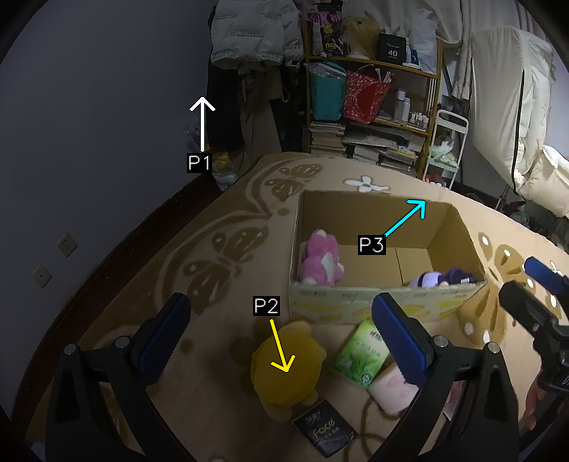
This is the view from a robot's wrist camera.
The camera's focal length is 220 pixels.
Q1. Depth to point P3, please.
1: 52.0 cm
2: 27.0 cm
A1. 2

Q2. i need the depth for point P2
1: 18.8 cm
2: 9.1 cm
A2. 1

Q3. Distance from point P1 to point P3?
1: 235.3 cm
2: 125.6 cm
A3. 2

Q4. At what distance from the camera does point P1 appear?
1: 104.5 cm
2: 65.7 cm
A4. 1

